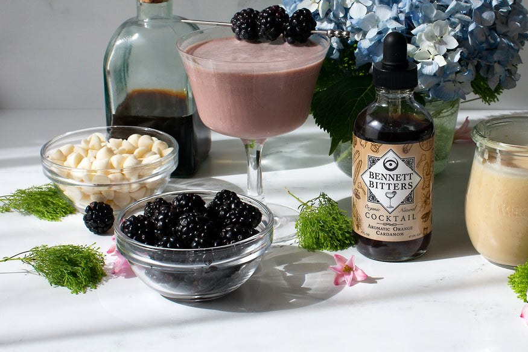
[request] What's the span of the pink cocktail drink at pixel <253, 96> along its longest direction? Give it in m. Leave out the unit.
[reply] 0.135
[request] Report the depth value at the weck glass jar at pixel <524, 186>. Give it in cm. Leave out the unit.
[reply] 60.3
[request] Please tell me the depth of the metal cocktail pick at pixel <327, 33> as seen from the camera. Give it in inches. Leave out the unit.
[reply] 26.5
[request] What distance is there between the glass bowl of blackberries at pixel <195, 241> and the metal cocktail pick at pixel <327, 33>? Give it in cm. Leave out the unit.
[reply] 17.0
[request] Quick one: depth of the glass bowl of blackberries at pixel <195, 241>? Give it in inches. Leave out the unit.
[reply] 23.0
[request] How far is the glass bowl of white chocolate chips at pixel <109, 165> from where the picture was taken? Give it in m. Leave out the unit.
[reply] 0.695
